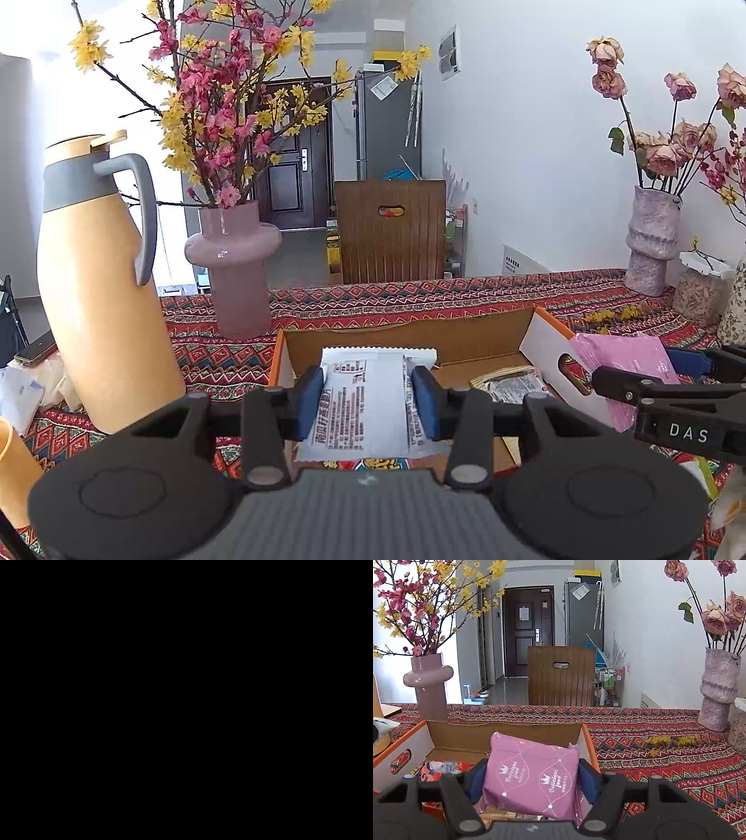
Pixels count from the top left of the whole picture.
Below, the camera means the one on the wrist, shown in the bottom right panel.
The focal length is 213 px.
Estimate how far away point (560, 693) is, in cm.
120.9
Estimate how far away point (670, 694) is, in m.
1.021
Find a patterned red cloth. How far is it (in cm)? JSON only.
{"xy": [661, 764], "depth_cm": 35.5}
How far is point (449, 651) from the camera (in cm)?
268.7
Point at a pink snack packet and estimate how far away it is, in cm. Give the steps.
Pixel: (533, 775)
Edge pixels: (486, 769), (575, 783)
Size in the image = sqrt((575 - 486)^2 + (783 - 769)^2) = 90 px
Actual size ≈ 5.4 cm
Distance = focal length * actual size / size in the image = 213 * 5.4 / 90 = 12.8 cm
